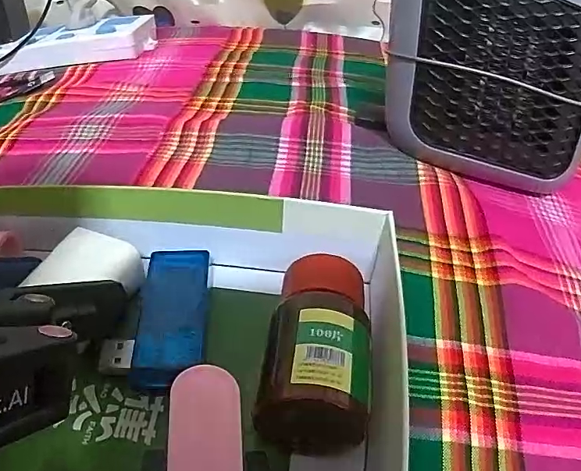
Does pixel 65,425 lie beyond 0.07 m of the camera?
yes
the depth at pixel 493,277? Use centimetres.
About 19.4 cm from the camera.
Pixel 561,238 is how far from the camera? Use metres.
It's roughly 0.228 m from the lens.
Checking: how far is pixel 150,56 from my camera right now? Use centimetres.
It's roughly 39.3 cm from the lens.
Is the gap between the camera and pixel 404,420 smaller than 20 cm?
yes
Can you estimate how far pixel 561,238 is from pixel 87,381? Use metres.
Roughly 0.234 m in a straight line.
